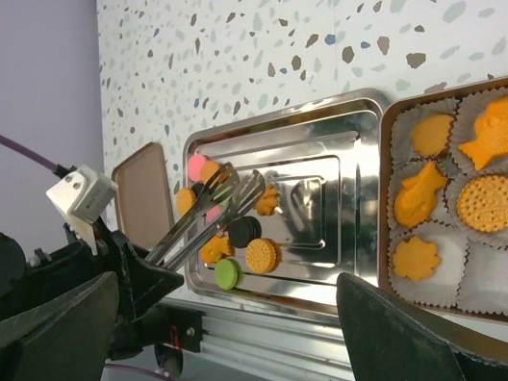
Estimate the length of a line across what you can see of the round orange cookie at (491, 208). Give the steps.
Real span ≈ 4.7 cm
Endpoints: (491, 175), (491, 232)
Span in pixels = 232 - 175 = 57 px
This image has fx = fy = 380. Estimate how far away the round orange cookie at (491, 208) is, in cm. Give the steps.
Depth = focal length × real span / span in pixels = 380 × 4.7 / 57 = 31.3 cm
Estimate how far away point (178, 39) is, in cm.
64.0
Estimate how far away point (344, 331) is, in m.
0.138
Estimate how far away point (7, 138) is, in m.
0.772
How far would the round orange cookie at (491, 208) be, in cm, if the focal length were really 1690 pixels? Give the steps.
Depth = focal length × real span / span in pixels = 1690 × 4.7 / 57 = 139.4 cm
